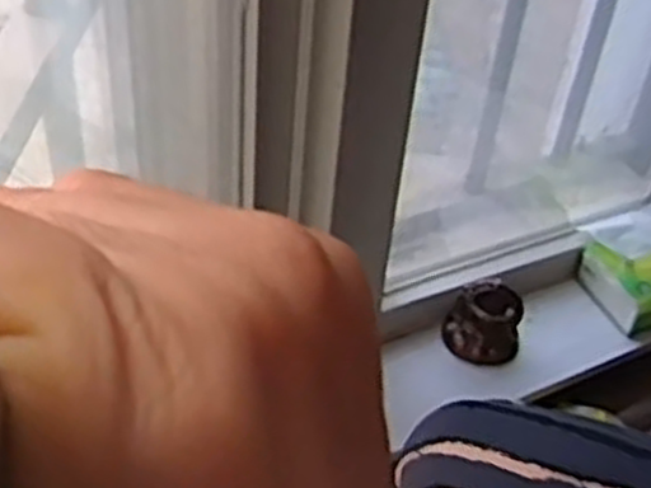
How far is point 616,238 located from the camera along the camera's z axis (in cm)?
110.6

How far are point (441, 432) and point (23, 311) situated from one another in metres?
0.67

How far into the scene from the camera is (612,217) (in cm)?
112.3

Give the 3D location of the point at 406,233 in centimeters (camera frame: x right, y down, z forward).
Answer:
(9.1, -1.2, 115.8)

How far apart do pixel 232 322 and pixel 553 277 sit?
1.04 meters

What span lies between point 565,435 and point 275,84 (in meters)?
0.32

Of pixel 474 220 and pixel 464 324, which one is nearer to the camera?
pixel 464 324

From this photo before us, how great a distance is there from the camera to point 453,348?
3.470 ft

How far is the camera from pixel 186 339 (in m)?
0.09

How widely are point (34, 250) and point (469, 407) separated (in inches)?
26.68

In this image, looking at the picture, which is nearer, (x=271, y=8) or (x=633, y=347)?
(x=271, y=8)

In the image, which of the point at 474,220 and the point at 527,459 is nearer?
the point at 527,459

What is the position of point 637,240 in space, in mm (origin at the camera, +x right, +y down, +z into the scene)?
(332, -3, 1099)

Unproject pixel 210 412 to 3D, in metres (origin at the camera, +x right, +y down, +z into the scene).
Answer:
(-0.010, 0.014, 0.085)

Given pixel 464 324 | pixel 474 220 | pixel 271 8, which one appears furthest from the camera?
pixel 474 220

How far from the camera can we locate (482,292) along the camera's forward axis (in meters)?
1.02

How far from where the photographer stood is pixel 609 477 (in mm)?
678

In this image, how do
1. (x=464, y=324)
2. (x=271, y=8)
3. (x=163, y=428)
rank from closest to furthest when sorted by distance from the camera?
1. (x=163, y=428)
2. (x=271, y=8)
3. (x=464, y=324)

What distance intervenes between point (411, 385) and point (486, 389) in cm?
7.7

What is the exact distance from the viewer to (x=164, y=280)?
9.8 cm

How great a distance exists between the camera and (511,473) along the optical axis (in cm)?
69.3

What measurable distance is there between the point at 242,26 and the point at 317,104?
4.51 inches

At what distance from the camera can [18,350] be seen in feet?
0.27
